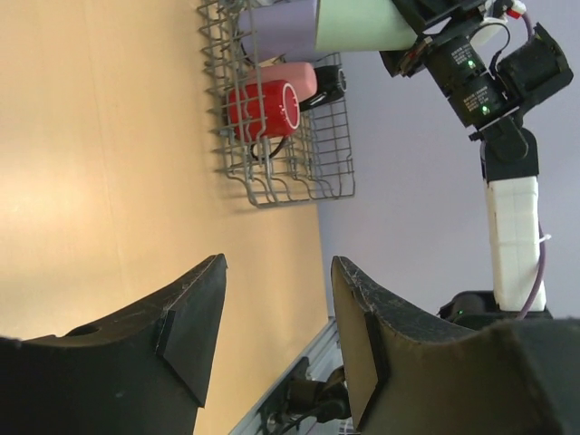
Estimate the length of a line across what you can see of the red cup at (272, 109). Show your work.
Actual span: about 11.1 cm
Edges: (229, 116), (298, 105)
Apparent span = sqrt((298 - 229)^2 + (116 - 105)^2) = 70 px
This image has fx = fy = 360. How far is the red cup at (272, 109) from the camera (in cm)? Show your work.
Distance from the camera = focal length * actual span / apparent span = 360 * 11.1 / 70 = 57.1 cm
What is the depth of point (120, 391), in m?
0.060
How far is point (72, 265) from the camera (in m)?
0.315
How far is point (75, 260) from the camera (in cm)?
31.8
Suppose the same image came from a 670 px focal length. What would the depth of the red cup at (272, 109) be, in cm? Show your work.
Distance from the camera = focal length * actual span / apparent span = 670 * 11.1 / 70 = 106.2 cm
